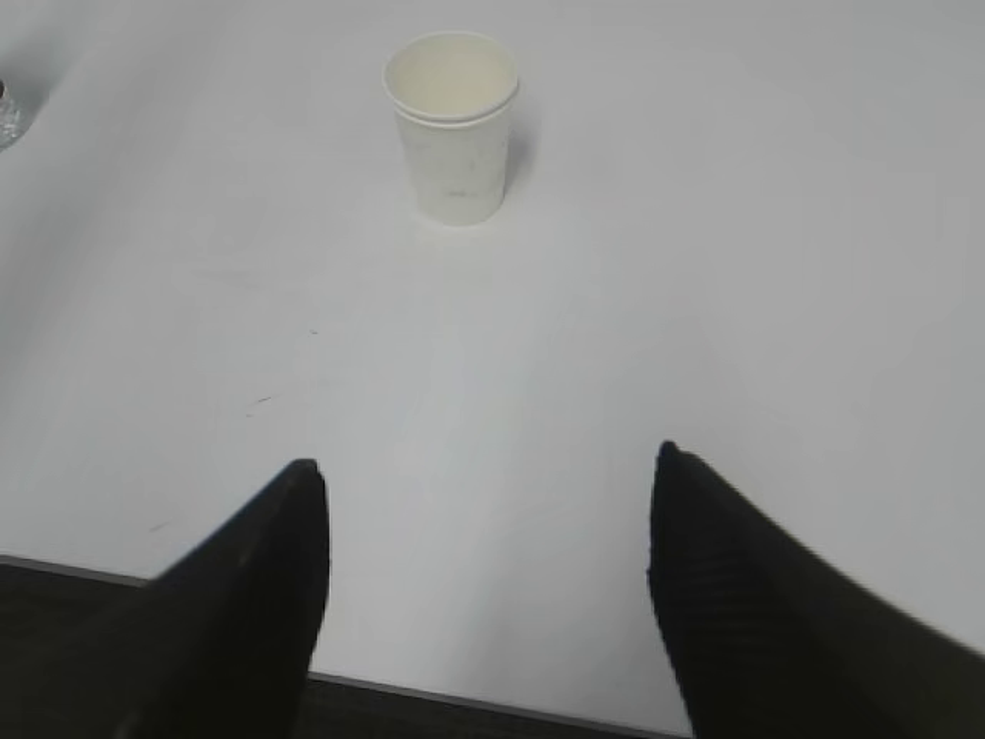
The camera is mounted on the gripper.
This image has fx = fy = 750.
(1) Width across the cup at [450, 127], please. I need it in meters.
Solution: Close to 0.061 meters.
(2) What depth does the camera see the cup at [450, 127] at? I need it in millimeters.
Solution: Approximately 383 millimeters.
